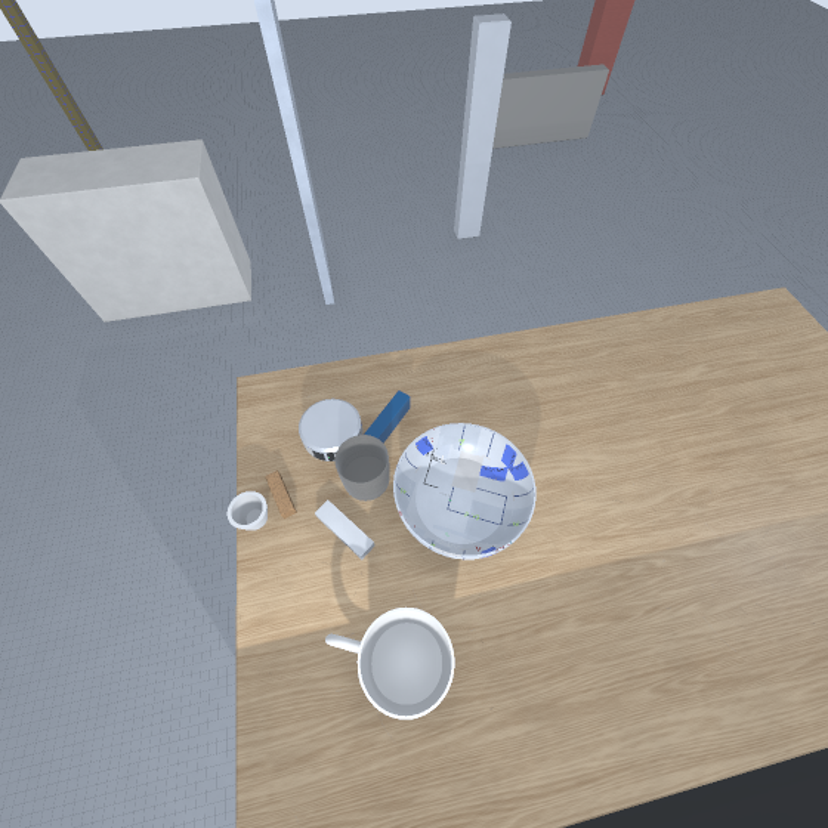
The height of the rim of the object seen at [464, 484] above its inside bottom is 48 mm.
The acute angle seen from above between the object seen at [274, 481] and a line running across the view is 61°.
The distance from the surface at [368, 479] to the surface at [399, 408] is 107 mm.
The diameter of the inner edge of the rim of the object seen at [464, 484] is 166 mm.
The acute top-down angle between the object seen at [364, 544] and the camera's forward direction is 49°.
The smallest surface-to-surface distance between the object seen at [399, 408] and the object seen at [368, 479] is 11 mm.
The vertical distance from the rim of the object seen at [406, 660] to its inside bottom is 67 mm.
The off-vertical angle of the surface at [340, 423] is 90°.
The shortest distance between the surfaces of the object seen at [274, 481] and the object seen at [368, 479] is 67 mm.
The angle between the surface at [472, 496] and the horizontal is 0°.
